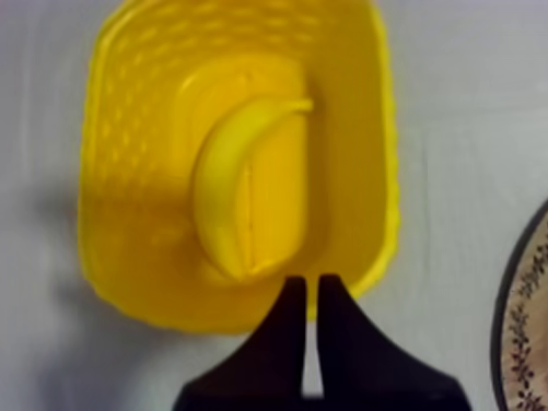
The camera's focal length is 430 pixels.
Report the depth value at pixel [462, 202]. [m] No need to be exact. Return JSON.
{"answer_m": 0.34}
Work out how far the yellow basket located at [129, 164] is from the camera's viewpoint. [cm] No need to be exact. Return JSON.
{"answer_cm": 29}
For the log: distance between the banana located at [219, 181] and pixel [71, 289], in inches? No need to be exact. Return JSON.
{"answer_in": 6}
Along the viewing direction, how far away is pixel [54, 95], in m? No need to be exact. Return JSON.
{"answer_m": 0.34}
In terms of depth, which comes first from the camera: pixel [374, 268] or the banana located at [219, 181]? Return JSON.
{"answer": "pixel [374, 268]"}
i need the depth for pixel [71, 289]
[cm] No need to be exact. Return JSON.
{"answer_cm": 33}
